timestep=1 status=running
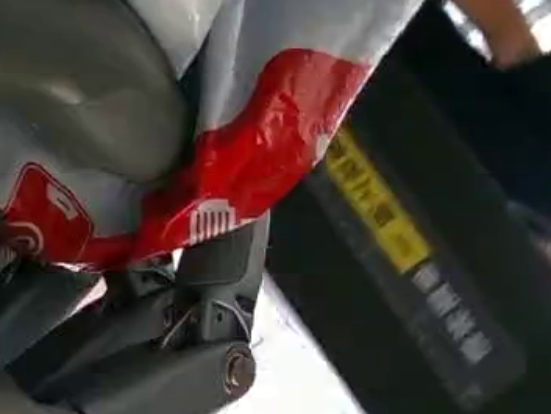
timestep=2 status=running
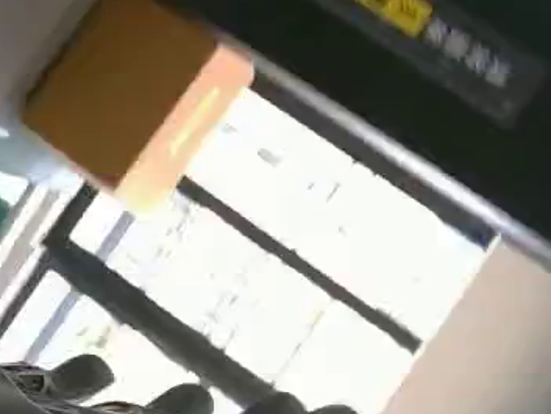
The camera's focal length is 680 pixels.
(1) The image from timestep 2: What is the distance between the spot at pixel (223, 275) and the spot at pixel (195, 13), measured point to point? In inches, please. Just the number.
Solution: 73.8
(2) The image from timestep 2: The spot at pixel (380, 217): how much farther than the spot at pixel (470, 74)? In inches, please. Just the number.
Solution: 74.1
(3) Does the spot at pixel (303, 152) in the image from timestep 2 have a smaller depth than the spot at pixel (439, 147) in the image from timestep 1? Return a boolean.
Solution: False
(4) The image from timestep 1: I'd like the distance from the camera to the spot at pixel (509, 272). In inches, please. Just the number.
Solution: 15.4
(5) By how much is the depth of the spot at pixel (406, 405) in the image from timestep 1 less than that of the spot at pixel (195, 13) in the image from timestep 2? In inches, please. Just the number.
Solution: 3.4
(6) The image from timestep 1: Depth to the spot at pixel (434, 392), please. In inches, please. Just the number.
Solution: 14.6
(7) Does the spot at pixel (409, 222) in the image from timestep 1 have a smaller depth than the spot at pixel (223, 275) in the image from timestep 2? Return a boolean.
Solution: True
